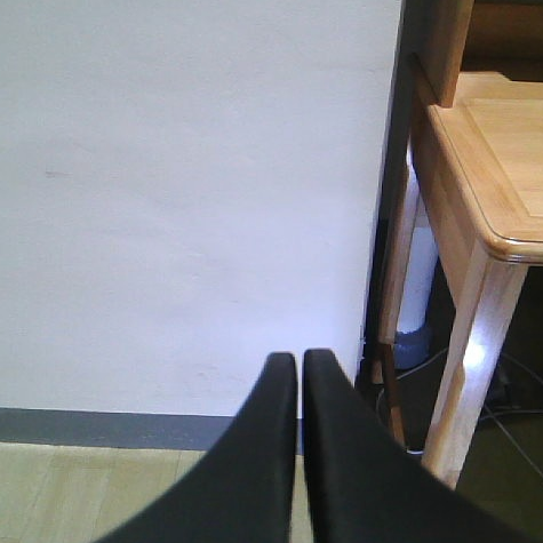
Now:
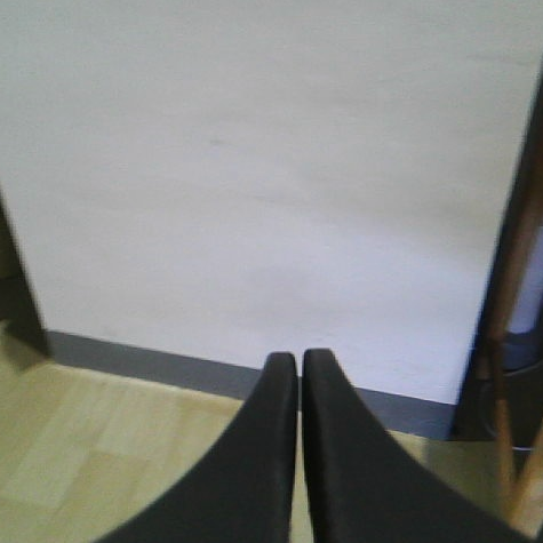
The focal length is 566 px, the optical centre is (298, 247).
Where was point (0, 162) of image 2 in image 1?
out of view
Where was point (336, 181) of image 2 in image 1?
[195, 206]
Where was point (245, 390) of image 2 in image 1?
[130, 435]
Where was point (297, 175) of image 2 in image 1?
[151, 203]
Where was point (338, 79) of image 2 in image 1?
[180, 96]
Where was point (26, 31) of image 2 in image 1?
out of view
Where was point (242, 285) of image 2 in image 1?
[108, 326]
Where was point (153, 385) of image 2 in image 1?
[23, 446]
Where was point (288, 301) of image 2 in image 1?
[162, 337]
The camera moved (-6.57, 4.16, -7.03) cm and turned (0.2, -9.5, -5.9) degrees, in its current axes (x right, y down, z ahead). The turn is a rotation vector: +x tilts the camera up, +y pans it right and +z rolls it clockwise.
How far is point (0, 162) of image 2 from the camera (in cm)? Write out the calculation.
Match in image 1: out of view, so can't triangulate
Estimated depth ≈ 104.0 cm
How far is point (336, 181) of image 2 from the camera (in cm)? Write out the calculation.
Match in image 1: (195, 206)
Lens distortion: small
Without the rotation = (195, 206) rotated by (-0.2, 9.5, 5.9) degrees = (294, 203)
Disparity in x = 294 - 336 = -42 px
Pixels from centre = 294 - 298 = -4 px
Depth = (focal length × move right - pixels from centre × move ahead) / disparity = (566 × (-6.57) - (-4) × (-7.03)) / (-42) = (-3718.62 - 28.12) / (-42) = -3746.74 / (-42) = 89.2 cm
